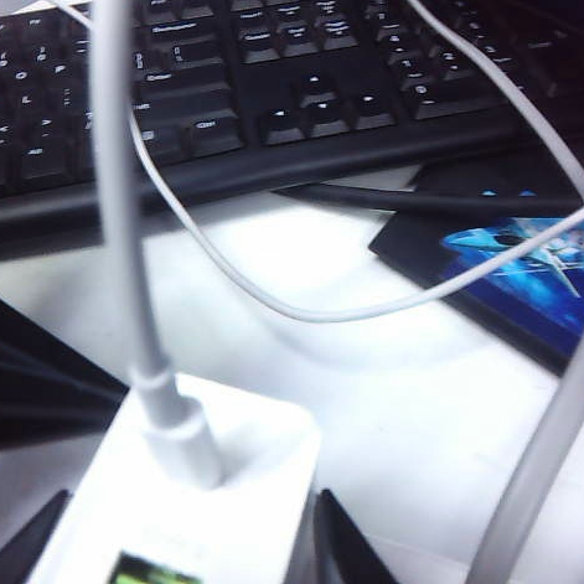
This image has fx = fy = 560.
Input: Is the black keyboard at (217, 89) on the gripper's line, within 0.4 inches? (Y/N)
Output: N
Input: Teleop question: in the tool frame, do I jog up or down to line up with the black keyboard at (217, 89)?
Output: up
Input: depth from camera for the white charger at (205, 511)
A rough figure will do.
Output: 3 inches
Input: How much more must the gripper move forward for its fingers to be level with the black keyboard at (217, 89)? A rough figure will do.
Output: 8 inches
